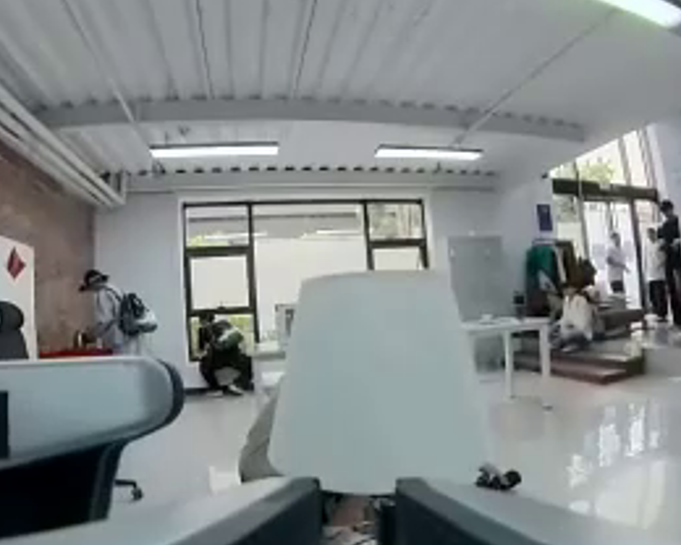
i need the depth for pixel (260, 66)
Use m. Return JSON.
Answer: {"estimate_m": 2.94}
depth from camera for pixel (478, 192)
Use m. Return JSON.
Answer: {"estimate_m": 5.35}
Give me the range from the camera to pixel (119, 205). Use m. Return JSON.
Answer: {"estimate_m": 4.63}
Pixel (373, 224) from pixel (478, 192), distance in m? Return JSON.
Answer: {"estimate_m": 1.60}
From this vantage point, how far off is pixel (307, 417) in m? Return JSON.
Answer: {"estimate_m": 0.31}
